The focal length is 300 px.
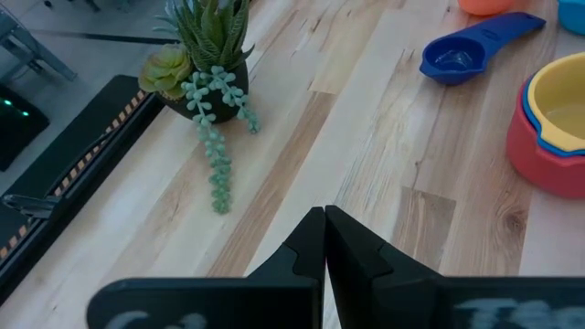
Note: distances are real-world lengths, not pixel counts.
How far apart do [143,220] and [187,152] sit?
86 mm

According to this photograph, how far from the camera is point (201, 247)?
0.867 ft

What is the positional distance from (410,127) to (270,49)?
22.2 centimetres

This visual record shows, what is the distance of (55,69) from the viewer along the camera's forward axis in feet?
8.324

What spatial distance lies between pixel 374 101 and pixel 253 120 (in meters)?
0.124

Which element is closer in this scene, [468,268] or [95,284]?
[468,268]

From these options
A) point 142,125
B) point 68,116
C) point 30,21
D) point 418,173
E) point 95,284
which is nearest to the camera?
point 418,173

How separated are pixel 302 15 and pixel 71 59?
3.230 meters

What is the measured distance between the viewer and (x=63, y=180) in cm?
34.6

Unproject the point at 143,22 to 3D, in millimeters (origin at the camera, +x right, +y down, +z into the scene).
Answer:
(-1413, -1357, 2738)

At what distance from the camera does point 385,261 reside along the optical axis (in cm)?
6.5

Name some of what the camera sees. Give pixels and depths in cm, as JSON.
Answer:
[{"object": "red cup", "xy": [539, 160], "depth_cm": 17.8}]

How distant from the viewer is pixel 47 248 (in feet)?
1.043

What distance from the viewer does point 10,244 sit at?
1.040ft

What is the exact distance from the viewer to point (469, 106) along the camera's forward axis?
260mm

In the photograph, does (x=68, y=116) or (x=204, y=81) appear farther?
(x=68, y=116)

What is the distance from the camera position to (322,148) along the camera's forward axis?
0.927 ft

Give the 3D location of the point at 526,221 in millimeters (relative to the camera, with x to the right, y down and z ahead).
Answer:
(158, 37, 199)
